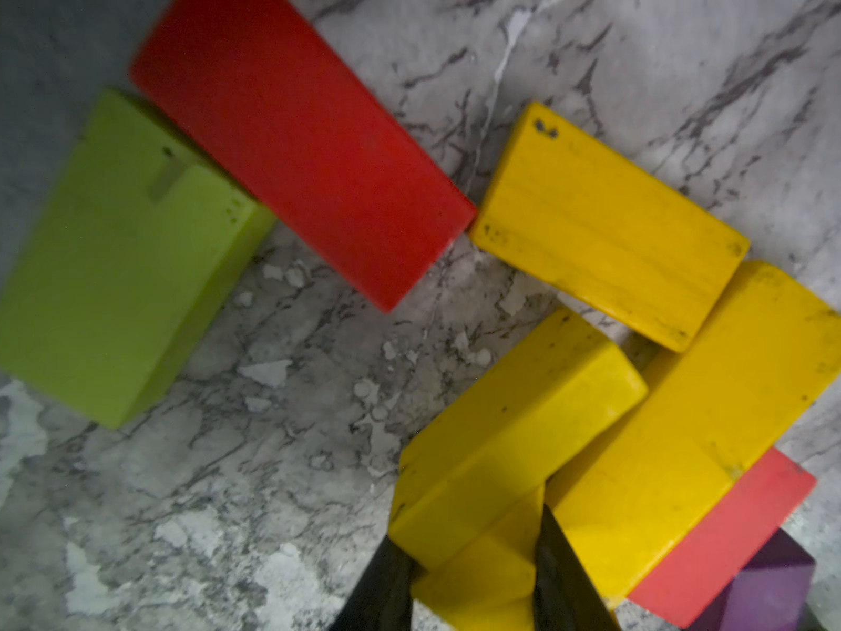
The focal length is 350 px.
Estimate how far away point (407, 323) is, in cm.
8.9
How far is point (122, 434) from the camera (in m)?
0.091
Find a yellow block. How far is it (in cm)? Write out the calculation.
Location: (580, 220)
Endpoints: (497, 168), (714, 302)
Apparent size = √((714 − 497)² + (302 − 168)²) = 255 px
Real size ≈ 5.7 cm
Distance = focal length × real size / apparent size = 350 × 5.7 / 255 = 7.8 cm
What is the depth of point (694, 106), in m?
0.081
